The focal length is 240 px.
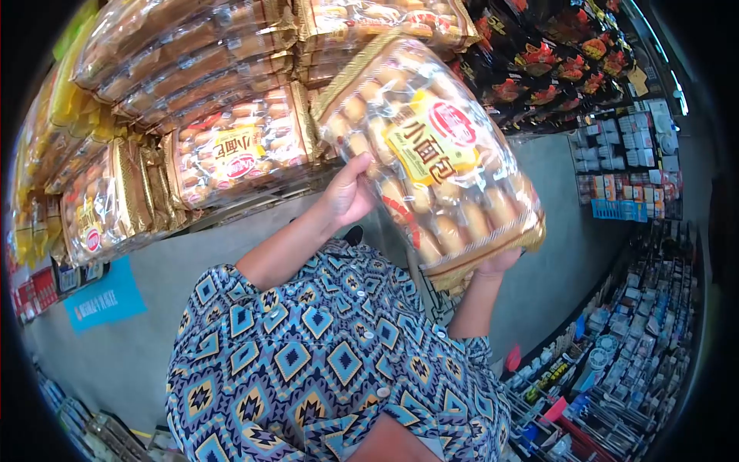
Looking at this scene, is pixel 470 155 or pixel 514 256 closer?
pixel 470 155

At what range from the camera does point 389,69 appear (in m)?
0.26

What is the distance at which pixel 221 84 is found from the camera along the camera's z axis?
1.016 feet

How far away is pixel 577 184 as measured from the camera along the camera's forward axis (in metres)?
2.11

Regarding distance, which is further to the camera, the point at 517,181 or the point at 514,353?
the point at 514,353

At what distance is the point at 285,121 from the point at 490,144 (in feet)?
1.23

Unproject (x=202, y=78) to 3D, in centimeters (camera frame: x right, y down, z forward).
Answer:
(-28.0, -25.8, 26.5)

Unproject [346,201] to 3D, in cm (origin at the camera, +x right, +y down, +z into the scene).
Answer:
(-3.0, -4.3, 35.0)

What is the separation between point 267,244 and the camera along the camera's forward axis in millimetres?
357

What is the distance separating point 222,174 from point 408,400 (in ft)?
1.58

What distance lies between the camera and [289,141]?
42.6cm

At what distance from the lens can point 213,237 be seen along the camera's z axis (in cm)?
127.1

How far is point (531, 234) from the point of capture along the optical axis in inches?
9.42

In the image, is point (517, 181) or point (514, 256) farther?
point (514, 256)

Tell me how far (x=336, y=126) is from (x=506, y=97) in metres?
0.47

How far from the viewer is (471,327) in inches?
17.02

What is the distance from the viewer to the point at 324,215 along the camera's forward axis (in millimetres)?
356

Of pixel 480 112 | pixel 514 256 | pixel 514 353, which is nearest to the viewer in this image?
pixel 480 112

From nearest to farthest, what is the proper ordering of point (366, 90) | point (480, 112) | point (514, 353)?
point (480, 112) < point (366, 90) < point (514, 353)

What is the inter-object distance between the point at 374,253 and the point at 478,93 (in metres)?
0.50

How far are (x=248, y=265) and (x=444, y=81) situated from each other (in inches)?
15.14

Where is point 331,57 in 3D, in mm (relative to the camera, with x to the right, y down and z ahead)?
(-65, -319, 347)

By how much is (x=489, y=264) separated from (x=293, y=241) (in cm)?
34.8
